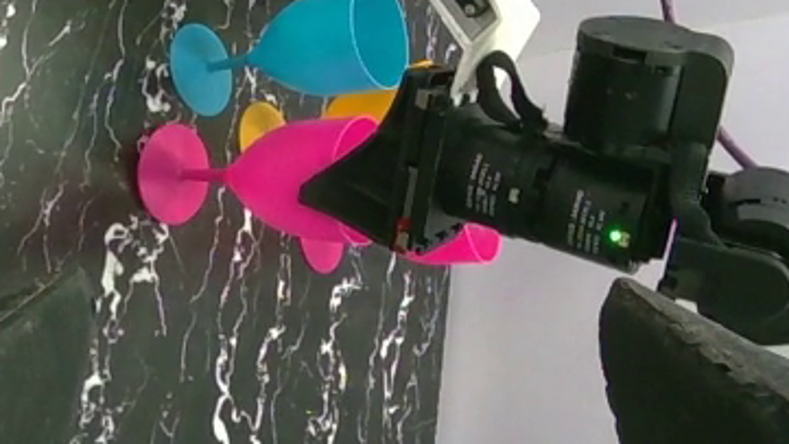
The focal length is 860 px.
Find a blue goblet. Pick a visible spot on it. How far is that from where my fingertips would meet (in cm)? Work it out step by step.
Where the fingertips would meet: at (340, 296), depth ≈ 14.9 cm
Blue goblet: at (339, 40), depth ≈ 58.0 cm
Forward = object depth − fingertip depth = 58.0 − 14.9 = 43.1 cm
Right of the fingertips ≈ -0.6 cm
Down from the fingertips ≈ -11.8 cm
Total distance = √(forward² + right² + down²) = √(43.1² + (-0.6)² + (-11.8)²) = 44.7 cm
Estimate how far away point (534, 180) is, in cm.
42.8
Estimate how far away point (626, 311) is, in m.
0.135
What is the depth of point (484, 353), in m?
1.043
